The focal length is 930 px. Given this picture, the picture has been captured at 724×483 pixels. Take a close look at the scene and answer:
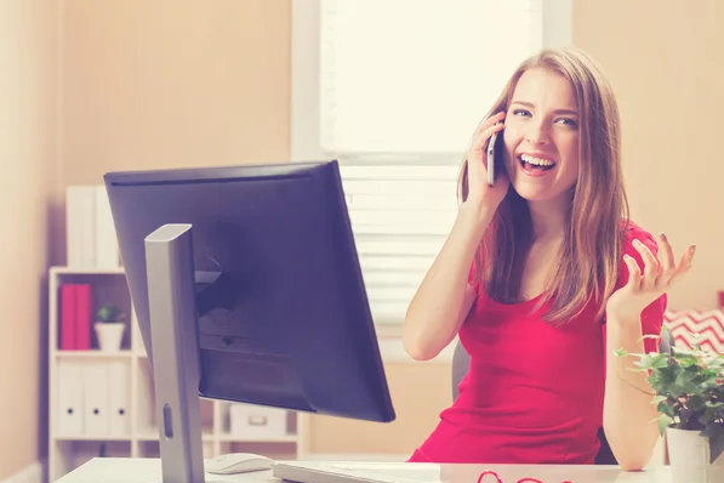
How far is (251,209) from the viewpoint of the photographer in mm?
1124

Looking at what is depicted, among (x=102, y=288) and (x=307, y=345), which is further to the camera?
(x=102, y=288)

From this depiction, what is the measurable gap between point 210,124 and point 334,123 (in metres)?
0.52

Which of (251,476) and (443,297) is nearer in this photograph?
(251,476)

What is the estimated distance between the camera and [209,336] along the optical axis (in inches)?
48.6

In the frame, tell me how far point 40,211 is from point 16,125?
1.27ft

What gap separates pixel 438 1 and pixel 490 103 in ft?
1.52

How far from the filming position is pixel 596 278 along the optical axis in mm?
1631

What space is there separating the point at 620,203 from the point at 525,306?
0.25 metres

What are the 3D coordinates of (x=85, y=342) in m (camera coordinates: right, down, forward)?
(-1.07, 0.39, 3.58)

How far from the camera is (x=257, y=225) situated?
1.12 metres

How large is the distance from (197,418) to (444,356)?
268 cm

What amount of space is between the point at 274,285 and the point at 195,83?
9.35ft

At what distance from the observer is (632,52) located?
12.4ft

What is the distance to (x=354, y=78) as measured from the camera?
377cm

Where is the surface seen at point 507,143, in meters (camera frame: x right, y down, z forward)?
(0.27, -0.18, 1.74)

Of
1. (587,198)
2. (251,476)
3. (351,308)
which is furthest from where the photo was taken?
(587,198)

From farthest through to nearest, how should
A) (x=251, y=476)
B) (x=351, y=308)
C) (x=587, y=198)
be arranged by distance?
1. (x=587, y=198)
2. (x=251, y=476)
3. (x=351, y=308)

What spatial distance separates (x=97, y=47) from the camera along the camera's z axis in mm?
3853

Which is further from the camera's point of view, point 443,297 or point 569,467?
point 443,297

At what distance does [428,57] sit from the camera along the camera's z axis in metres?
3.77

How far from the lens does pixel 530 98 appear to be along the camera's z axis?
171 centimetres

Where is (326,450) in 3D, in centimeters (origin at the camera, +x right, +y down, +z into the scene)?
(-14, 85, 378)
